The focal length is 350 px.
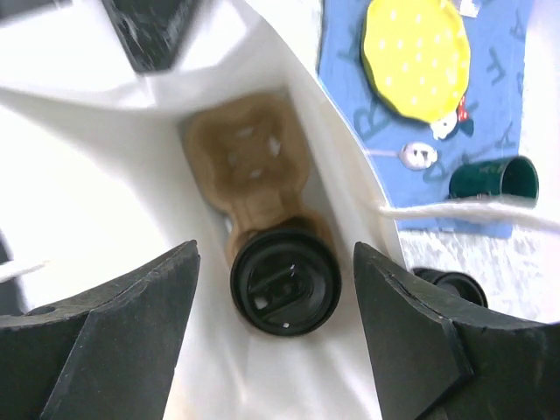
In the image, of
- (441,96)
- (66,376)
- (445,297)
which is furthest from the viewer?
(441,96)

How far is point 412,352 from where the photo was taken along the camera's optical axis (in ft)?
0.26

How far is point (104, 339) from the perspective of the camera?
0.247 ft

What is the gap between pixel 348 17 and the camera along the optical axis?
43.9 centimetres

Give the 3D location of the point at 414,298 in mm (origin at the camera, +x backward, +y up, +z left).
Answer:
(-87, -23, -32)

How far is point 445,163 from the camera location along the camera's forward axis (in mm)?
516

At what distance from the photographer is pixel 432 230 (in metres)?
0.51

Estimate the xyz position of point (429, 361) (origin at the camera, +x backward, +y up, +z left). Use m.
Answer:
(-0.070, -0.032, -0.029)

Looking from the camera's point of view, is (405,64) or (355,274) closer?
(355,274)

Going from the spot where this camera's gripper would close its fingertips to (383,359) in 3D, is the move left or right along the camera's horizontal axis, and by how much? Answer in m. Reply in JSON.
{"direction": "right", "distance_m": 0.035}

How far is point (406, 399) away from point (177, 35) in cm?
12.1

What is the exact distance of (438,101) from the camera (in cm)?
49.9

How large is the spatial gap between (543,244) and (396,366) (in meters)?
0.71

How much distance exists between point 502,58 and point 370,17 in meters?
0.29

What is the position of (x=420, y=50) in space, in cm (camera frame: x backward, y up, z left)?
(-48.6, 22.5, -19.1)

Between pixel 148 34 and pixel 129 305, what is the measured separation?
0.08 meters

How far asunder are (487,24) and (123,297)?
68.1cm

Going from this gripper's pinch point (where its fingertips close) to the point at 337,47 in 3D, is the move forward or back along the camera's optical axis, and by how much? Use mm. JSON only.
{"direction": "forward", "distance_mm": 283}

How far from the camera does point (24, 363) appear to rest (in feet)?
0.18

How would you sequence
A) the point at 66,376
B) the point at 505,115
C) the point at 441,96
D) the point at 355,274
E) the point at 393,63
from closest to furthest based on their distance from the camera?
the point at 66,376, the point at 355,274, the point at 393,63, the point at 441,96, the point at 505,115

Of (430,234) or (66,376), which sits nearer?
(66,376)

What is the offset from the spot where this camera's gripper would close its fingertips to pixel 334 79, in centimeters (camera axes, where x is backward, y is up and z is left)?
(-28.2, 18.1, -6.6)

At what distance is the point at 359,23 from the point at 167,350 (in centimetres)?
46.0

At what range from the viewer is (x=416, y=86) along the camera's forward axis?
1.583 ft

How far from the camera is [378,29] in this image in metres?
0.45

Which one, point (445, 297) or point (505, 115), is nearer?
point (445, 297)

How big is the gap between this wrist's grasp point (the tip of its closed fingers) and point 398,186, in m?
0.37
